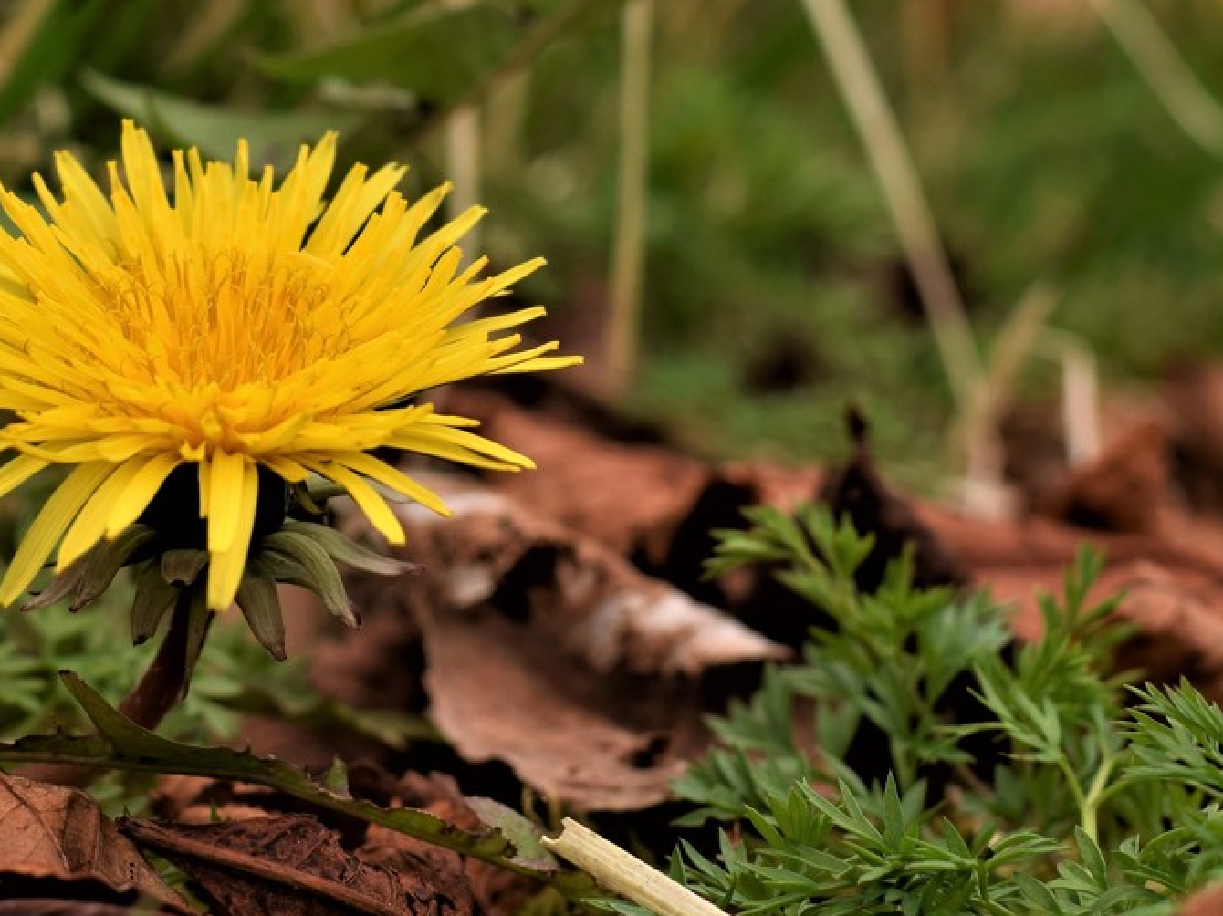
Which is closer to where the photo was taken from, the dry stick at (877, 137) or the flower center at (225, 316)?
the flower center
Along whichever side is longest, how long is the flower center at (225, 316)?
0.5 inches
In three-dimensional space, how far apart are the small green leaf at (413, 53) and the dry stick at (877, 137)?
2.3 inches
